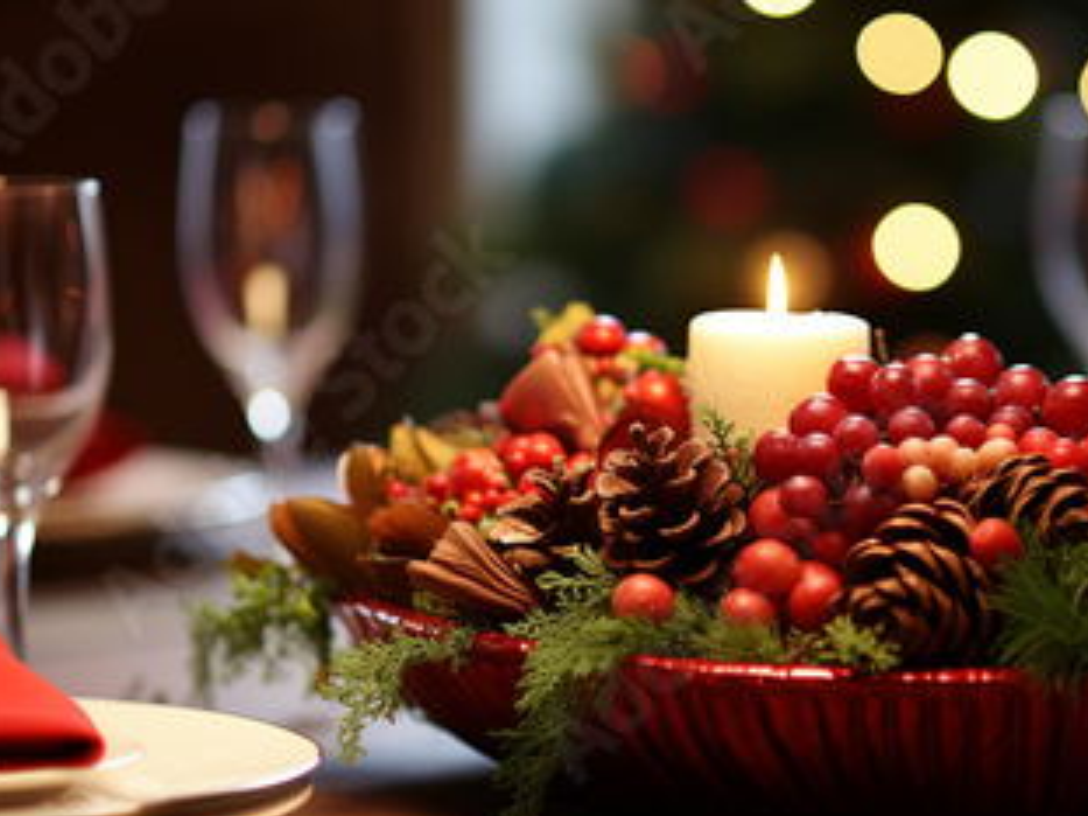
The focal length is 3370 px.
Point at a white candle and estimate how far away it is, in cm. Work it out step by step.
Position in the image: (767, 355)
Opposite edges: (690, 386), (862, 320)
Size in the image = sqrt((862 - 690)^2 + (386 - 320)^2) = 184 px
Physical size ≈ 6.6 cm
Depth = focal length * physical size / size in the image = 3370 * 6.6 / 184 = 120.9 cm
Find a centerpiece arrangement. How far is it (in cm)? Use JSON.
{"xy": [834, 600], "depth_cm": 108.1}
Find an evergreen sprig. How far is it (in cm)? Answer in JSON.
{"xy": [578, 681], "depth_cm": 109.3}
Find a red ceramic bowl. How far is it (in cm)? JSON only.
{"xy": [844, 744], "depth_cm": 107.7}
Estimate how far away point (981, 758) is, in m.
1.076
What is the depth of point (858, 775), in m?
1.089
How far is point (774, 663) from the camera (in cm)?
108.2
